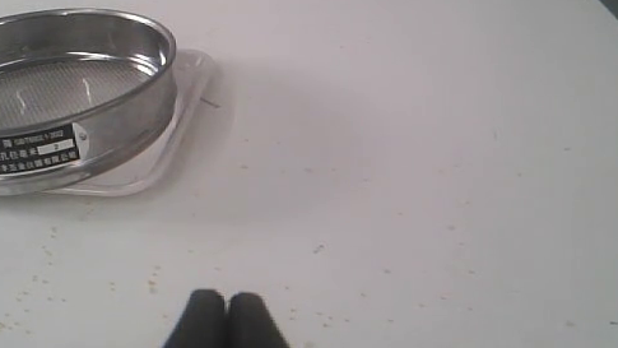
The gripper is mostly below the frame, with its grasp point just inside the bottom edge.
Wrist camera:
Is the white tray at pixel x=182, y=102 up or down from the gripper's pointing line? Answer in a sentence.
Move down.
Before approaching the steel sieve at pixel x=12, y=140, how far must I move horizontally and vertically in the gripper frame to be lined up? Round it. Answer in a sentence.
It's 0.12m left and 0.04m down.
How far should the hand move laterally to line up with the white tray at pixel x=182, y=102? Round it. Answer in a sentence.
I'd say 0.03m left.
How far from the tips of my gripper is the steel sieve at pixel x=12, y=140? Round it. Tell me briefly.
Around 0.28m, I'd say.
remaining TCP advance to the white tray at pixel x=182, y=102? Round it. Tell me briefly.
0.36m from the fingertips.
